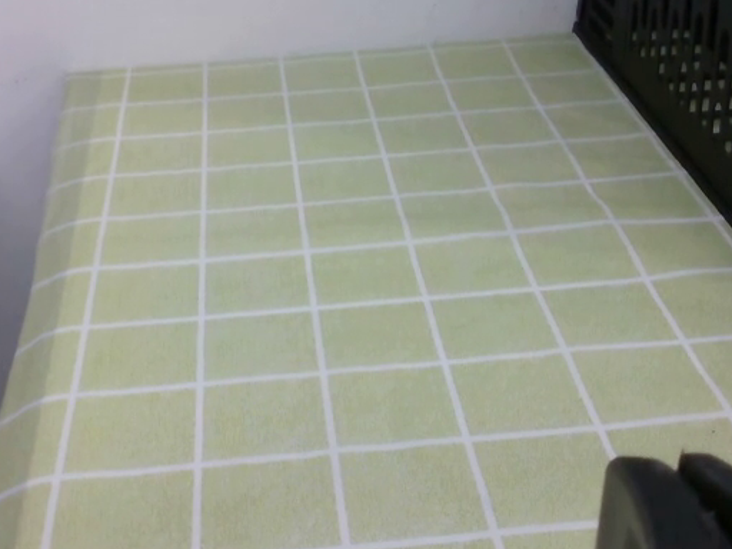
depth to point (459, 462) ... 0.30 meters
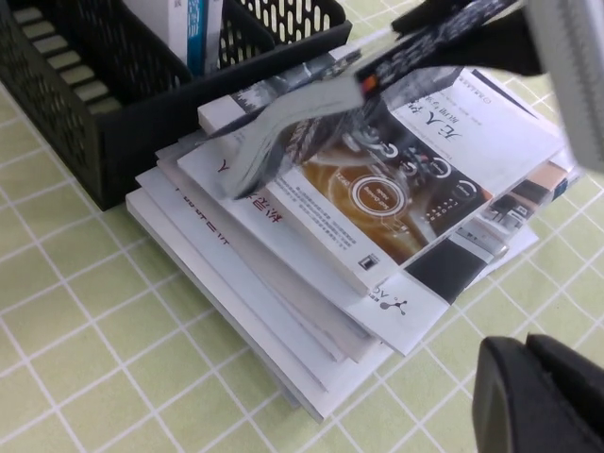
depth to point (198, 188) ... 0.43 meters
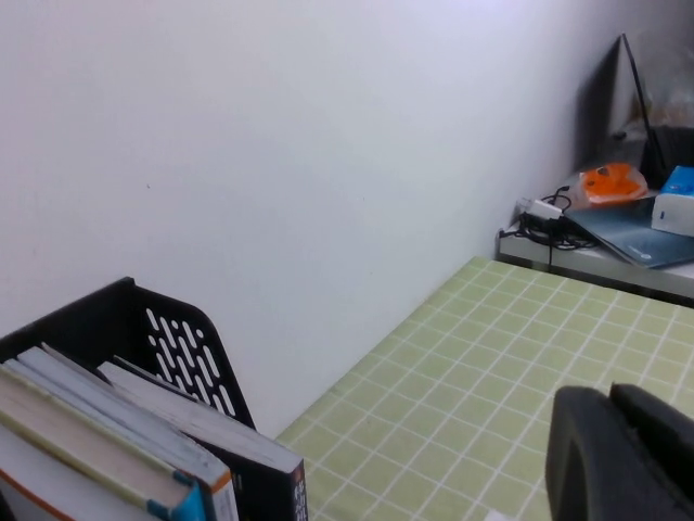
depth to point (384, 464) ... 0.71 meters
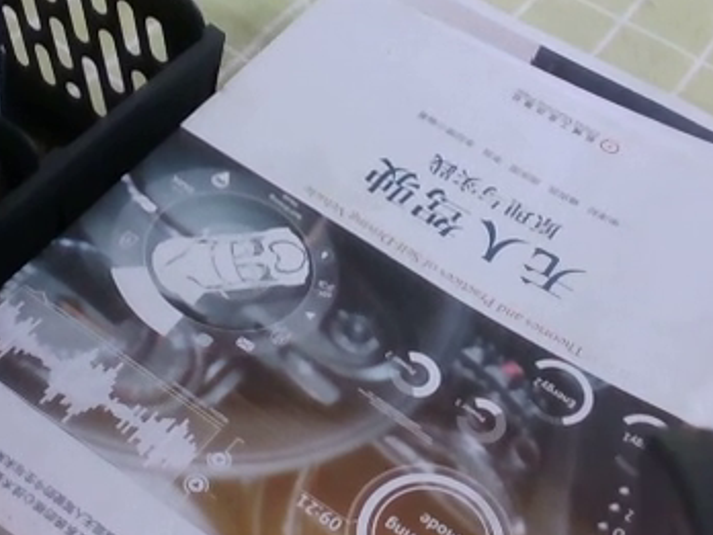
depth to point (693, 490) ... 0.10 meters
